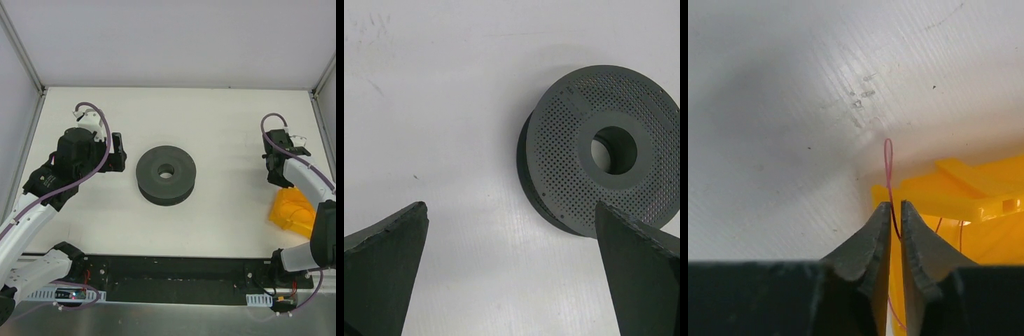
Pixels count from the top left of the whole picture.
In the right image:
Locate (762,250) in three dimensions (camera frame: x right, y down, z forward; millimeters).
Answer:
(-63, 55, 212)

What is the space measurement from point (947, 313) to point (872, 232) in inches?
2.69

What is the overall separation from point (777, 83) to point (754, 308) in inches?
6.78

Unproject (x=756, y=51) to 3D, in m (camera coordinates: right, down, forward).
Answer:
(-0.056, -0.066, 0.180)

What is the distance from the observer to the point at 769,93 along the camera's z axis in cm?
18.7

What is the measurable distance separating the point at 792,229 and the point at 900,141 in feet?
0.313

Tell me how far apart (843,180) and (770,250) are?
69 millimetres

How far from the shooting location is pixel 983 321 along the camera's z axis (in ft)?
0.088

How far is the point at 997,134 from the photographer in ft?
0.723

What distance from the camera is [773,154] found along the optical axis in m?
0.196

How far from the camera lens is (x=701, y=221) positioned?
0.655 ft

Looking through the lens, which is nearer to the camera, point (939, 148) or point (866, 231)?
point (866, 231)

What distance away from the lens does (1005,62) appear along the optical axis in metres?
0.207

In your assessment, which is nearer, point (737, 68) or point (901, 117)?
point (737, 68)

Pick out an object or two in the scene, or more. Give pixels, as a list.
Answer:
- thin pinkish-red wire strand (886, 151)

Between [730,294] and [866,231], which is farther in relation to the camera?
[866,231]

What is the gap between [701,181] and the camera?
19.3 centimetres

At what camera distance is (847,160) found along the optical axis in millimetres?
205
